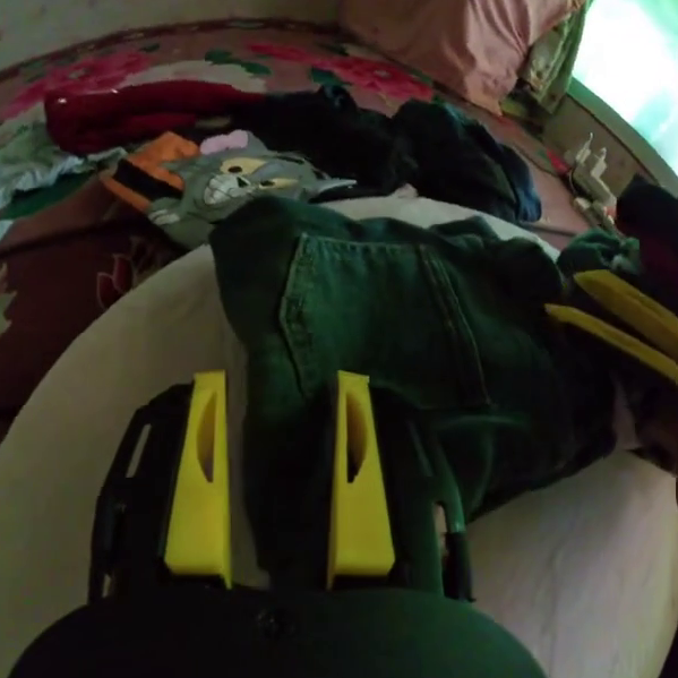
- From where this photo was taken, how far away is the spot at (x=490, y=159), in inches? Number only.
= 22.2
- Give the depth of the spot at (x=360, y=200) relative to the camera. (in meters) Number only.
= 0.463
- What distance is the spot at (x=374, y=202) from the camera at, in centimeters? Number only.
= 47.1
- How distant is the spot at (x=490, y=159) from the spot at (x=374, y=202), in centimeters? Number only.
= 31.5
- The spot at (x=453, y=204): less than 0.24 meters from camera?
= no
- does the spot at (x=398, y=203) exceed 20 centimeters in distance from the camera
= yes
